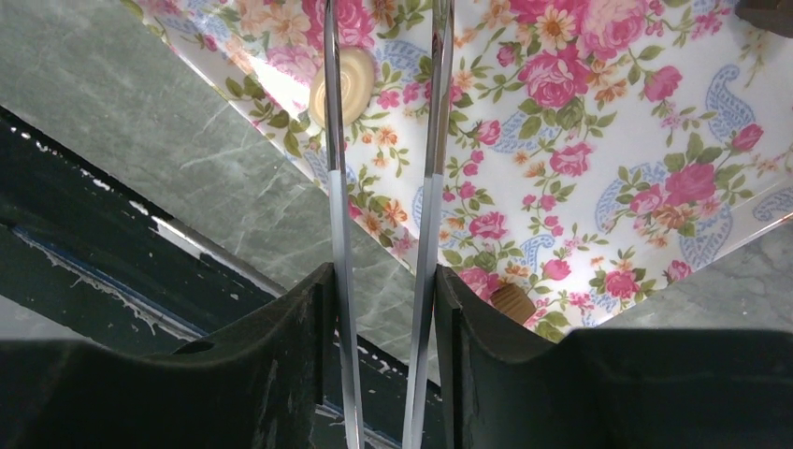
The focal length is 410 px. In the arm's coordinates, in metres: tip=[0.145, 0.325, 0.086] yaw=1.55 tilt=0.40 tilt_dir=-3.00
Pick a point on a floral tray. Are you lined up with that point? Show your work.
Floral tray: at (620, 166)
Going straight down, the gripper lands at: (403, 194)
Gap right in the image ≈ 0.109 m
Gap up in the image ≈ 0.018 m
Image right, in the arm's axes = (cos(yaw), sin(yaw)) = (cos(1.55), sin(1.55)) = (0.021, 1.000)
Image up, in the arm's axes = (-sin(yaw), cos(yaw)) = (-1.000, 0.021)
Move = gap right · image right + gap up · image up = 0.109 · (0.021, 1.000) + 0.018 · (-1.000, 0.021) = (-0.016, 0.109) m
New position = tip + move = (0.145, 0.325) + (-0.016, 0.109) = (0.129, 0.434) m
Length of the move = √((-0.016)² + 0.109²) = 0.110 m
Lined up (within 0.02 m)? 0.110 ≥ 0.02, so no
